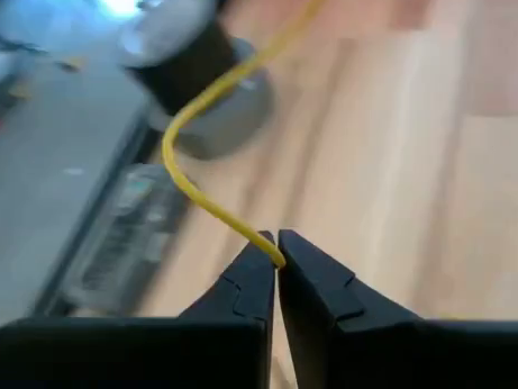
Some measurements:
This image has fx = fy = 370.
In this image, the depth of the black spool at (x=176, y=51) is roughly 12.3 in.
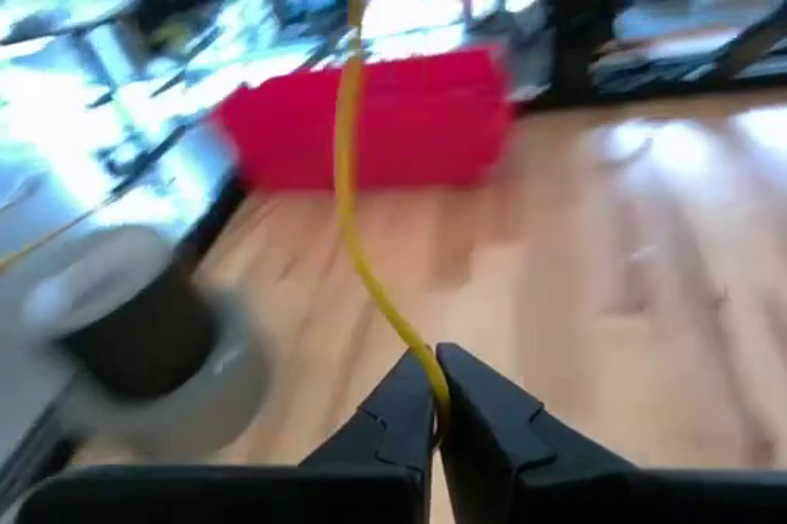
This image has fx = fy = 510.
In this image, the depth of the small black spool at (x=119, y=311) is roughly 11.1 in.
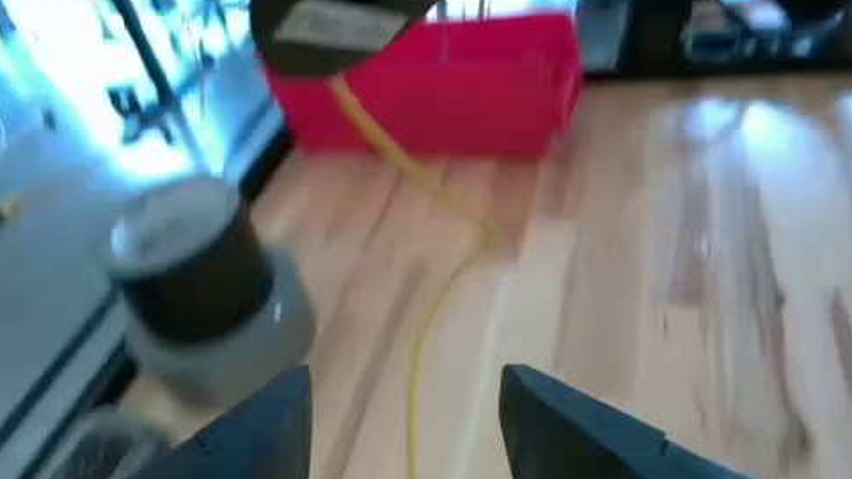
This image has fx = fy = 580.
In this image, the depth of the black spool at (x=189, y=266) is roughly 14.0 in.
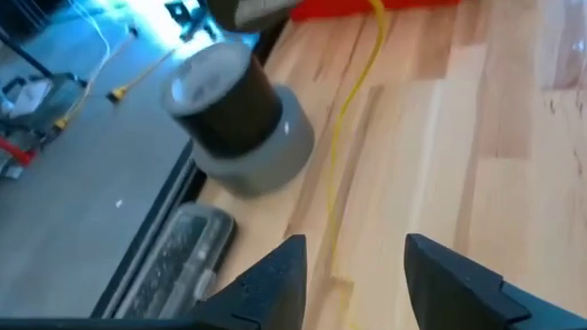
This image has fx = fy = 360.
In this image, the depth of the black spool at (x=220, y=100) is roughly 13.1 in.
